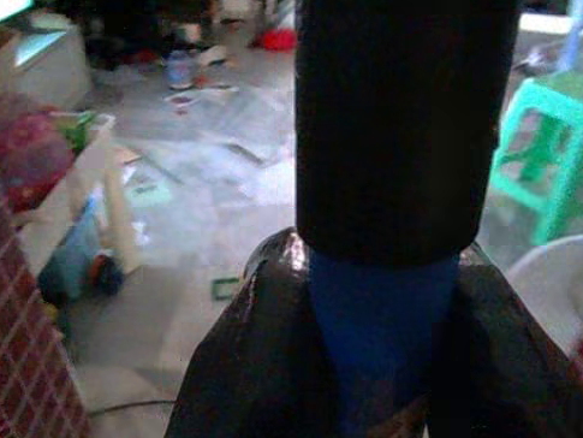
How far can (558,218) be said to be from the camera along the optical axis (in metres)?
1.290

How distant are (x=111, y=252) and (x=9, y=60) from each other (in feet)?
1.531

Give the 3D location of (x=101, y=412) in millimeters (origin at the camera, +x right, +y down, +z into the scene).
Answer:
(-353, 360, 935)

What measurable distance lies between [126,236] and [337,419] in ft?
3.872

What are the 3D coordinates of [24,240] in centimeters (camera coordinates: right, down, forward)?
(-39.0, 3.1, 74.0)

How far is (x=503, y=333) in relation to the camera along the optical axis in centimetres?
6.2

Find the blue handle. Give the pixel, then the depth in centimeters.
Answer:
(363, 335), 6.3 centimeters

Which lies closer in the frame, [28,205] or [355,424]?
[355,424]

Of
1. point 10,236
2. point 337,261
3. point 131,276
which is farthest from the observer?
point 131,276

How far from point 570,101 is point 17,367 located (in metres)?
1.291

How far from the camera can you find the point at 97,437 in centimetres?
89.8

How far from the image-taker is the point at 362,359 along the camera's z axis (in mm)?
65

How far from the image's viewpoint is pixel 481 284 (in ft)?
0.229

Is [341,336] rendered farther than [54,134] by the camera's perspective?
No

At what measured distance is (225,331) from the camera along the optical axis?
2.51 inches

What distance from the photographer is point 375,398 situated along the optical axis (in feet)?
0.229

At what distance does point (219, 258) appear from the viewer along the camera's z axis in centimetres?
128.9
